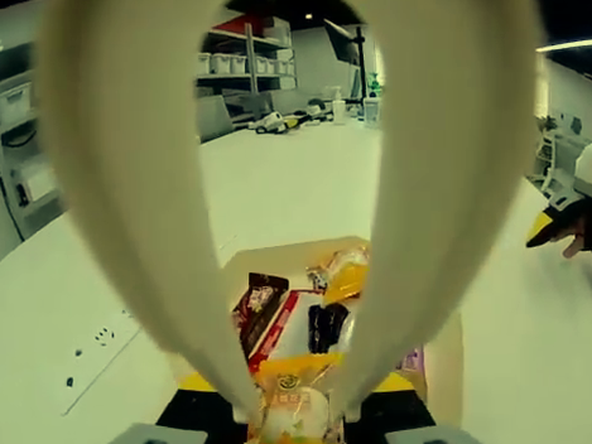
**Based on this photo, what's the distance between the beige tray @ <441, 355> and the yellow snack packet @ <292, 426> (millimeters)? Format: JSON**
{"result_mm": 132}

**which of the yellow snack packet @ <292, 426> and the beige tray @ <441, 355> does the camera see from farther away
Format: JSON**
{"result": "beige tray"}

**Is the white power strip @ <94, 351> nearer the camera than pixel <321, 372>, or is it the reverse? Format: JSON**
{"result": "pixel <321, 372>"}

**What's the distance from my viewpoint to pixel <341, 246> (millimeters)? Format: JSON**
{"result_mm": 245}

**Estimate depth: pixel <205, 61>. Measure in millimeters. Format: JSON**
{"result_mm": 2301}

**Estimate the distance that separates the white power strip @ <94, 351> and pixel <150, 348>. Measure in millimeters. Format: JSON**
{"result_mm": 65}

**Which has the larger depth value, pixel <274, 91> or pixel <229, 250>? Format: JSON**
{"result": "pixel <274, 91>"}

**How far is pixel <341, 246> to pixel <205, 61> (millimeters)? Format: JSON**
{"result_mm": 2856}

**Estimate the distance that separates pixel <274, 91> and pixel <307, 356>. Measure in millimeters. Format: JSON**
{"result_mm": 3227}

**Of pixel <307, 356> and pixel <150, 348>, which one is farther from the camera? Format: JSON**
{"result": "pixel <150, 348>"}

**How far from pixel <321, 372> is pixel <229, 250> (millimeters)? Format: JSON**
{"result_mm": 217}

